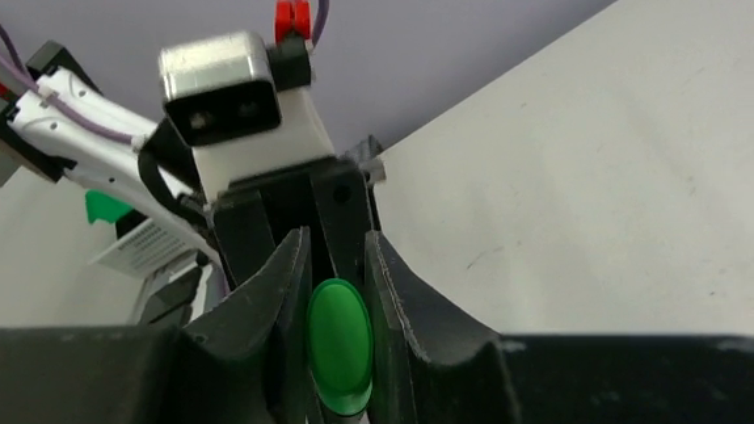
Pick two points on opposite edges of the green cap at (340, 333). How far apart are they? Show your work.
True size ~ 2.7 cm
Edges: (338, 412), (342, 279)
Size in the image = sqrt((342 - 338)**2 + (412 - 279)**2) = 133 px
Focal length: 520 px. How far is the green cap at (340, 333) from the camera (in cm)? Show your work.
Depth = focal length * true size / size in the image = 520 * 2.7 / 133 = 10.6 cm
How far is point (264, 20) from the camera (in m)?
0.685
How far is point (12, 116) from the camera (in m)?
0.411
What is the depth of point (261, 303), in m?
0.085
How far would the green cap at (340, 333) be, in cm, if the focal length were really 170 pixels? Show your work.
Depth = focal length * true size / size in the image = 170 * 2.7 / 133 = 3.5 cm
